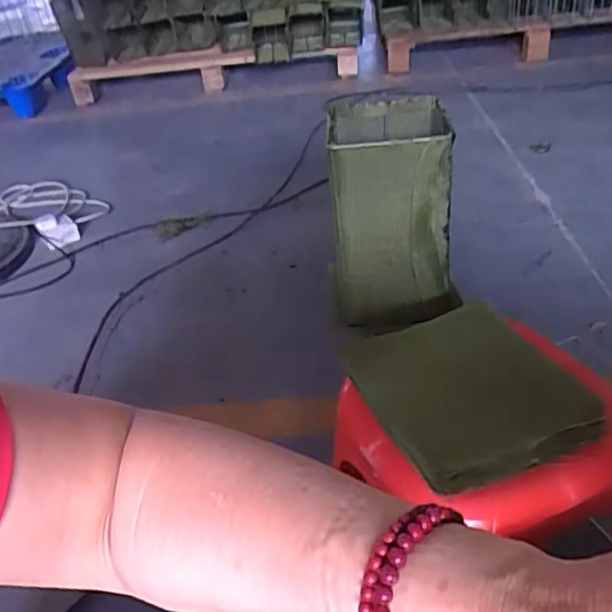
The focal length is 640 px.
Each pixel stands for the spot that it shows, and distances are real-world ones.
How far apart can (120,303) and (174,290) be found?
12.4 cm

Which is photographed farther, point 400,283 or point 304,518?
point 400,283

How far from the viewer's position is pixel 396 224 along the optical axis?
762 mm

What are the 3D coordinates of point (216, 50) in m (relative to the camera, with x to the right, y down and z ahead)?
(-0.365, -1.038, 2.600)

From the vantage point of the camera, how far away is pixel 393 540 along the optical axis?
21.4 centimetres

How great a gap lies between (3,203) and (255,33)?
1.273 metres

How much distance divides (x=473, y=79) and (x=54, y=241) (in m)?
1.679

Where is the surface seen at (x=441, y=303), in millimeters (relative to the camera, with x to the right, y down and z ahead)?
(175, -4, 827)

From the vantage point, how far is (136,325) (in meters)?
1.383

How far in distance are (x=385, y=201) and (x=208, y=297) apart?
0.736 m

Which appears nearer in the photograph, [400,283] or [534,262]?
[400,283]

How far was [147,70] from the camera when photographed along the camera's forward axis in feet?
8.813

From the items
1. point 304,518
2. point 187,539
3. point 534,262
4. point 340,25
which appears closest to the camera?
point 304,518

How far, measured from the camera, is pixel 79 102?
2611 millimetres

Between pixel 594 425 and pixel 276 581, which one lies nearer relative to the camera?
pixel 276 581

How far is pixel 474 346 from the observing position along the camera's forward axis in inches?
25.37

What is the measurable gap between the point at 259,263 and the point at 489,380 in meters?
0.927

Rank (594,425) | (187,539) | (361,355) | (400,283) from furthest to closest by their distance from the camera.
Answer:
(400,283) > (361,355) > (594,425) > (187,539)

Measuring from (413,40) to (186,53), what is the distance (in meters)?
0.946

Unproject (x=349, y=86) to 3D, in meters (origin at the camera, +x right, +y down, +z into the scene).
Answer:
(0.187, -0.936, 2.722)

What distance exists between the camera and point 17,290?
1.520m

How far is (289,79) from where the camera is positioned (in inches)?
104.64

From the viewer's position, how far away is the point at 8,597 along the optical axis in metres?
0.772
